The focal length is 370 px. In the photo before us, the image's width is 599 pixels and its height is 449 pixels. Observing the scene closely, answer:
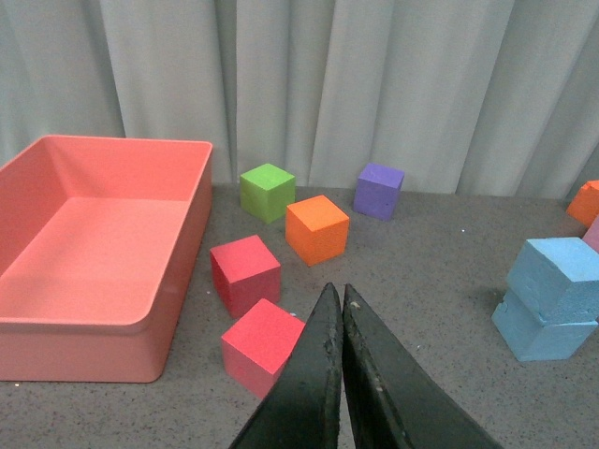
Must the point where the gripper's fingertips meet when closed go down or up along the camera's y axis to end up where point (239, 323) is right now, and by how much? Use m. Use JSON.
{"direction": "down", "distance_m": 0.066}

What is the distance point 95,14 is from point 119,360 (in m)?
0.485

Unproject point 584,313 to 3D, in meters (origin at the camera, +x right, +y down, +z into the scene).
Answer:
(0.270, 0.079, 0.350)

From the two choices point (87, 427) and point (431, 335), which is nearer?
point (87, 427)

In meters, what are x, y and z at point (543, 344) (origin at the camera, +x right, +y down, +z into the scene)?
(0.248, 0.116, 0.375)

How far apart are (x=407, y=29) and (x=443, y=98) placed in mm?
115

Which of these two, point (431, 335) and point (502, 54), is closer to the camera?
point (431, 335)

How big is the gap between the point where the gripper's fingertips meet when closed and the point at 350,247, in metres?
0.435

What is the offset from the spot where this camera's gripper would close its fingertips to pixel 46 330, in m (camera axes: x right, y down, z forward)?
(-0.205, 0.059, 0.183)

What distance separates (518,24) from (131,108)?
0.589 m

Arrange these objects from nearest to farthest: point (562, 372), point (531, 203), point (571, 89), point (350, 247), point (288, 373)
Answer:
point (288, 373)
point (562, 372)
point (350, 247)
point (571, 89)
point (531, 203)

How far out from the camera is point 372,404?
6.9cm

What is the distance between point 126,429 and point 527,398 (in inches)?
14.53

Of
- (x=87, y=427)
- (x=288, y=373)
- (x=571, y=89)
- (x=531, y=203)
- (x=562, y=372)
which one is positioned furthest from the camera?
(x=531, y=203)

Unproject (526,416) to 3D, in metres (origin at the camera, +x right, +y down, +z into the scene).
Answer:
(0.211, 0.174, 0.344)

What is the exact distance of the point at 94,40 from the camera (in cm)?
53.9

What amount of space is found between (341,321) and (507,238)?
0.585 m

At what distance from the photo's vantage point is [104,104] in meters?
0.588

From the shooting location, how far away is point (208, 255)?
0.500 m

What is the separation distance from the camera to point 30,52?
1.700 ft

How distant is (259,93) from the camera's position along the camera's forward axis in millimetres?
553

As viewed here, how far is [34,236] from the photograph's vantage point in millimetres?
506

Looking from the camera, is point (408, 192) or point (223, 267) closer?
point (223, 267)

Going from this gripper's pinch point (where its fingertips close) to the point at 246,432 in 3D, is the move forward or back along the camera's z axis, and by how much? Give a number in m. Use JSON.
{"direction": "back", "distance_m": 0.046}

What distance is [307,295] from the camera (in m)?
0.452

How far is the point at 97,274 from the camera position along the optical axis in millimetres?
459

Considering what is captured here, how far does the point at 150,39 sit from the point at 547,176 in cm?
69.9
